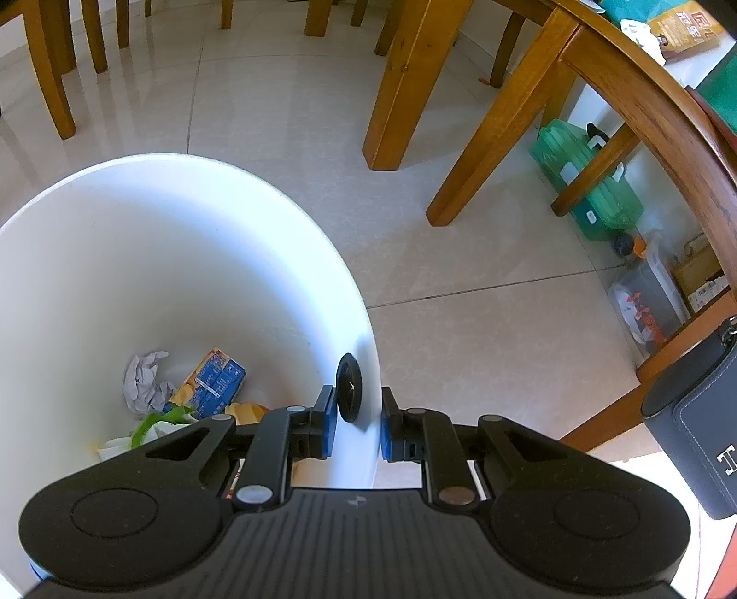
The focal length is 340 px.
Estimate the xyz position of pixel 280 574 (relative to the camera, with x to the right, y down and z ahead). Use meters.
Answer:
(-0.014, 0.039, 0.038)

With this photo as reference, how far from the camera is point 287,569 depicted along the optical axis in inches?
1.55

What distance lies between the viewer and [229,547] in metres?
0.042

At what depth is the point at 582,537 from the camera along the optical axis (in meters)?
0.040

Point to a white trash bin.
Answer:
(184, 238)

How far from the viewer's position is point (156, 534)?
39 mm

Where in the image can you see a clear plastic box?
(644,303)

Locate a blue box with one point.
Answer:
(213,383)

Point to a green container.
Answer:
[612,201]

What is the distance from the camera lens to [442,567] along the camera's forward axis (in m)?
0.040

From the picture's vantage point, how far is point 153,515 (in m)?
0.044

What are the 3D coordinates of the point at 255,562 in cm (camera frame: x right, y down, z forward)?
(-1.9, 3.8, 4.0)

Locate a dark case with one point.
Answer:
[696,428]

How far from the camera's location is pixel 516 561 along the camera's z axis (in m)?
0.039

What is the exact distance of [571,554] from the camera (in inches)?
1.46
